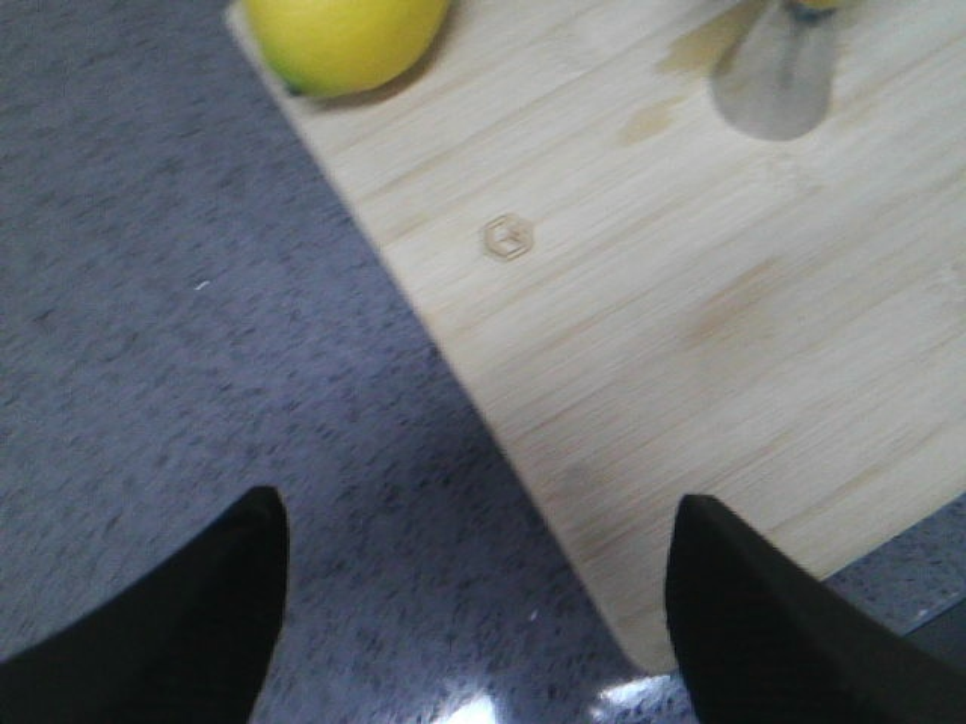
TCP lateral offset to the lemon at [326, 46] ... Left 4.6 cm.
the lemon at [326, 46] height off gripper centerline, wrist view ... Up 7.3 cm.
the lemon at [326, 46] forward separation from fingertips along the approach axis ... 15.0 cm.
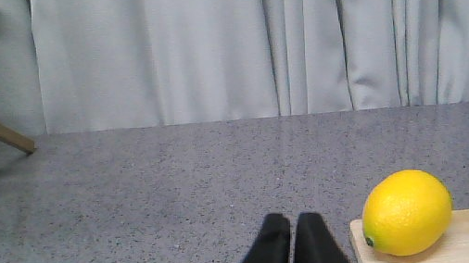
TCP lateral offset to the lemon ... Right 9.7 cm.
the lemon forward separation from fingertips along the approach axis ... 22.7 cm.
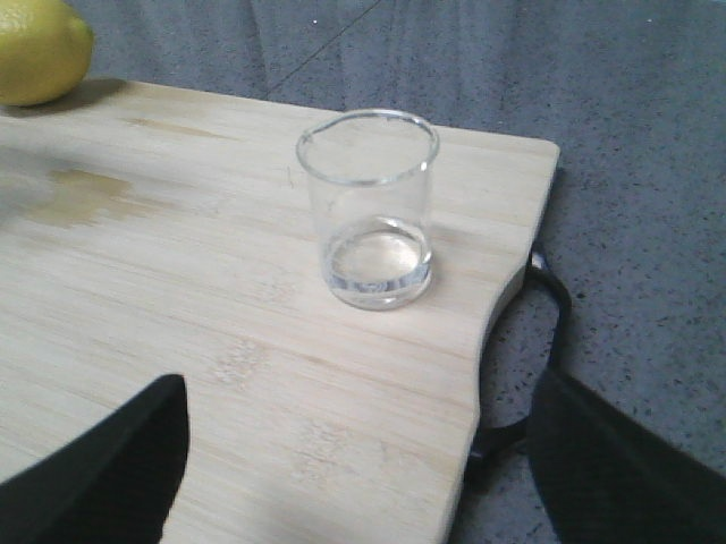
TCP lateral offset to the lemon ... Left 18.7 cm.
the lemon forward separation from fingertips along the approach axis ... 26.0 cm.
